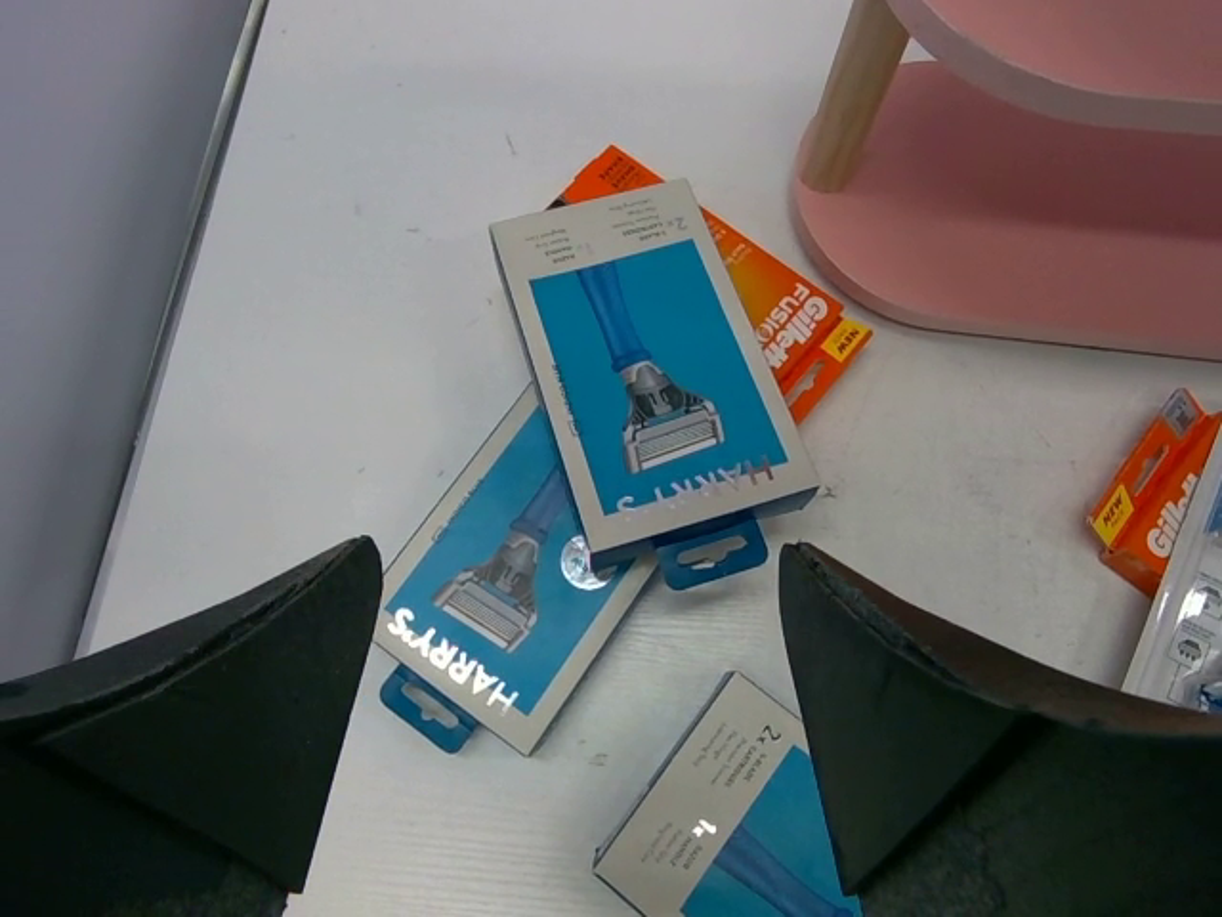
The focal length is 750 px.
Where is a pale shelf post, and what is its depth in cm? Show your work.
Location: (850, 96)
Edges: (825, 86), (879, 105)
Span in pixels = √((879 − 825)² + (105 − 86)²) = 57 px
True span ≈ 2.8 cm
Distance = focal length × true span / span in pixels = 750 × 2.8 / 57 = 36.8 cm
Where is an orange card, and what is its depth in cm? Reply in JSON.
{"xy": [793, 325], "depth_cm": 41.8}
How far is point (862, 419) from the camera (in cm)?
42.5
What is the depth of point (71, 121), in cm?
42.3
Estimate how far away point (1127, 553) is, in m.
0.377
